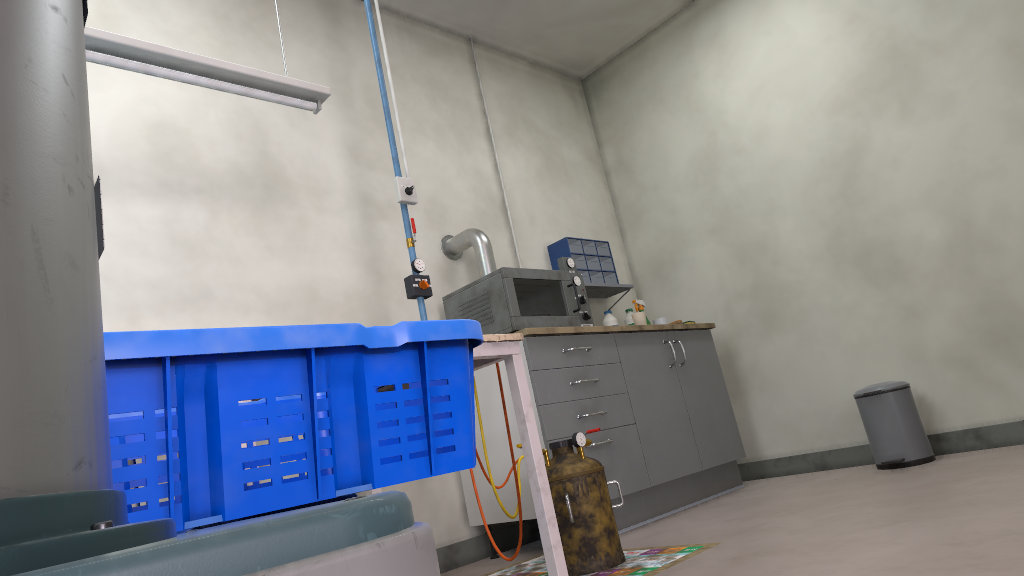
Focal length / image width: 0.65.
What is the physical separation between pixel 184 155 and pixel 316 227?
0.59 m

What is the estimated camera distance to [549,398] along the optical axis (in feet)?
9.15

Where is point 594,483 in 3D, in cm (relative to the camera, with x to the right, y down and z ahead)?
(27.4, 65.0, 225.4)

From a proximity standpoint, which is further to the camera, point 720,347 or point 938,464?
point 720,347

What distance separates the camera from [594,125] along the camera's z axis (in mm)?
4811

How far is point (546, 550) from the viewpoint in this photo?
187.0 cm

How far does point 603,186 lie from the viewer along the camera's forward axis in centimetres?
467.1

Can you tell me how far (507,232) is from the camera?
12.615 feet

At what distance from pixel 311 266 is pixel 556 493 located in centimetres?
144.0

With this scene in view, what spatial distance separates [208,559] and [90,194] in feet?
0.54

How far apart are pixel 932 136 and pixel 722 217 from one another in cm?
115.0

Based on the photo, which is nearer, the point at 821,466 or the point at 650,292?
the point at 821,466

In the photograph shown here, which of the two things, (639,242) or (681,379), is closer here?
(681,379)

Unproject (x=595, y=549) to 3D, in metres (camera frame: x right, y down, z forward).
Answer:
(0.269, 0.843, 2.184)

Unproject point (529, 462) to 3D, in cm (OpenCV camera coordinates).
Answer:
(5.0, 49.6, 192.4)

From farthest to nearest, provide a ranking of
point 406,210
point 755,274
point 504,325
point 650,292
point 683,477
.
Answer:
point 650,292, point 755,274, point 683,477, point 504,325, point 406,210

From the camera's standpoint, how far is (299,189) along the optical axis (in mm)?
2998

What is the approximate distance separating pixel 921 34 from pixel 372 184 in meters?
2.80

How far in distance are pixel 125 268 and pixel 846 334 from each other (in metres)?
3.35

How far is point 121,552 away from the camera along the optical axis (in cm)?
16.1

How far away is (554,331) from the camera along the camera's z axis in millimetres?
2901

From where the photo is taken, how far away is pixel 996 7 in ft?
10.24

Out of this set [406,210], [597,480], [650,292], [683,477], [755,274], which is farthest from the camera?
[650,292]
